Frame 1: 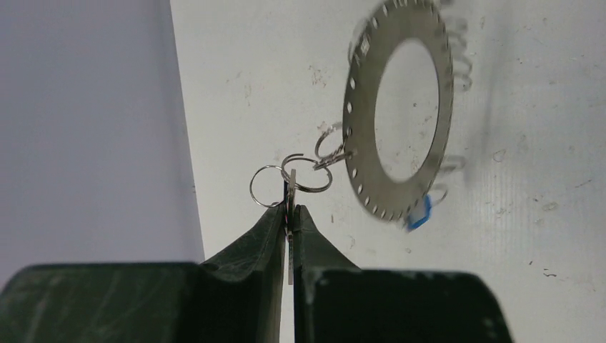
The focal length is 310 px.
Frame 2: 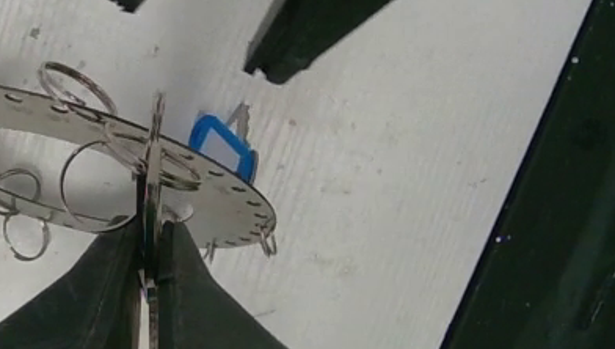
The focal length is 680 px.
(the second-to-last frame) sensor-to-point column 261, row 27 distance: 46.0 cm.
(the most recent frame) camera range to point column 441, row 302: 33.5 cm.
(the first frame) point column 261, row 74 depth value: 47.4 cm.
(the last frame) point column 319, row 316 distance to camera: 31.9 cm.
